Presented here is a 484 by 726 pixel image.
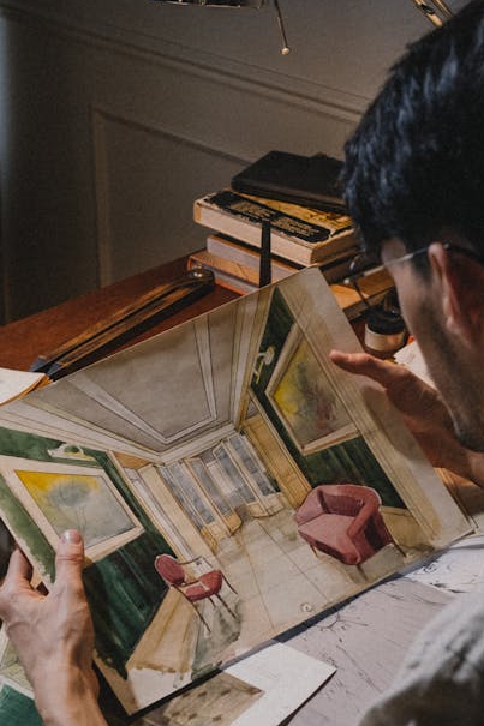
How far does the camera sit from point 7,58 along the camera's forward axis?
231cm

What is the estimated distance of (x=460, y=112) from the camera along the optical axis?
0.61 metres

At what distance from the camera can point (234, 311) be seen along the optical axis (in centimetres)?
96

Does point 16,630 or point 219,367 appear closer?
point 16,630

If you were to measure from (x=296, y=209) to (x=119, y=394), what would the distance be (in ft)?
1.88

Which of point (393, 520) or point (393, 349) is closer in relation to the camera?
point (393, 520)

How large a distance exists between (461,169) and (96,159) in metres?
1.66

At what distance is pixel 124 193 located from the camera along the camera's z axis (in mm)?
2175

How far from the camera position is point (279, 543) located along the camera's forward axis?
34.4 inches

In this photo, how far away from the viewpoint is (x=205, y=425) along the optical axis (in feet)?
3.01

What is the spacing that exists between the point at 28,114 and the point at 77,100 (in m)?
0.20

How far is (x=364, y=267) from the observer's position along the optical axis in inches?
53.3

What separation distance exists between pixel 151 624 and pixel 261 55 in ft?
3.95

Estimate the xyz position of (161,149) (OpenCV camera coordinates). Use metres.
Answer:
(-0.16, -0.42, 2.03)

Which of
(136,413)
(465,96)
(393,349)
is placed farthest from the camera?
(393,349)

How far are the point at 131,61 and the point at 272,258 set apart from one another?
0.84 meters

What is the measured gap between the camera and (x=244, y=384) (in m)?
0.95

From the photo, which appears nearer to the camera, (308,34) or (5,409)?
(5,409)

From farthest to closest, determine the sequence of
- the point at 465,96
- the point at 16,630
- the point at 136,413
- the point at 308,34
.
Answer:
the point at 308,34 → the point at 136,413 → the point at 16,630 → the point at 465,96

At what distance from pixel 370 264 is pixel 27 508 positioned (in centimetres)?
69

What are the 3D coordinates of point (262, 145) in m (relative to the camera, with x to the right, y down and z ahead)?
(0.04, -0.39, 1.81)

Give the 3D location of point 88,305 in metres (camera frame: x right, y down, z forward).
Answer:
(-0.21, -0.08, 1.36)

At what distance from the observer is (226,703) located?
741mm
